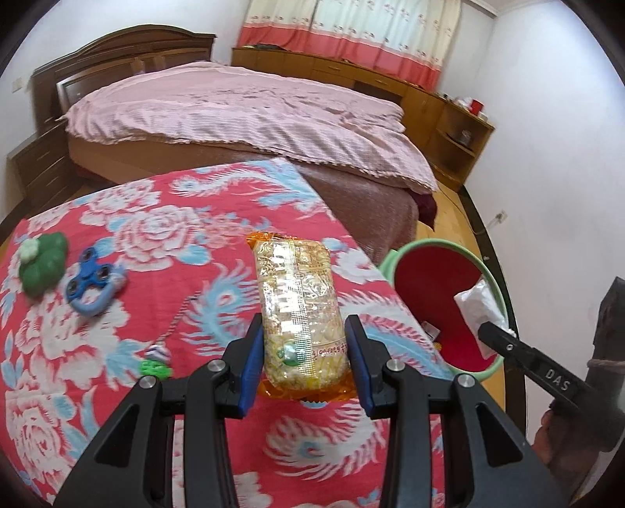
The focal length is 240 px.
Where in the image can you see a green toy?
(41, 266)

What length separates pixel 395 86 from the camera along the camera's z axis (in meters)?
2.12

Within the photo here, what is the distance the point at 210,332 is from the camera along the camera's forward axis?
186 mm

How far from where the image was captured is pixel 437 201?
174.5cm

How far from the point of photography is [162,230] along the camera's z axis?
0.812ft

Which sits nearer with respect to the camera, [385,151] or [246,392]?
[246,392]

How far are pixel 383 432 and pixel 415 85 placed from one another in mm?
3300

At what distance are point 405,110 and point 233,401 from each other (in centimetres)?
299.0

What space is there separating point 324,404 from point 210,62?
2763mm

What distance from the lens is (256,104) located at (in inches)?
35.22

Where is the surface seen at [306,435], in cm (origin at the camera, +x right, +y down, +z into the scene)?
(-0.2, 13.3, 14.5)

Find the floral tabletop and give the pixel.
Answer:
(117, 391)

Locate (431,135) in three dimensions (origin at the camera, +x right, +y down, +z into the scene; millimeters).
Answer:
(1322, -1341, 2116)

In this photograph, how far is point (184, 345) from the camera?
0.563 feet

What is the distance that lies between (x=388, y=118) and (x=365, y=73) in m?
1.80

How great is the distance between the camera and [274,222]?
29.4cm

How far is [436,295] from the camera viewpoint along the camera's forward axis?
17.10 inches

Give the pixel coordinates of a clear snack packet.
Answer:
[299,313]

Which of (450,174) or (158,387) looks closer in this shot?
(158,387)

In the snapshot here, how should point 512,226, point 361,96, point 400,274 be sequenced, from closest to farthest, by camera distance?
point 400,274, point 512,226, point 361,96
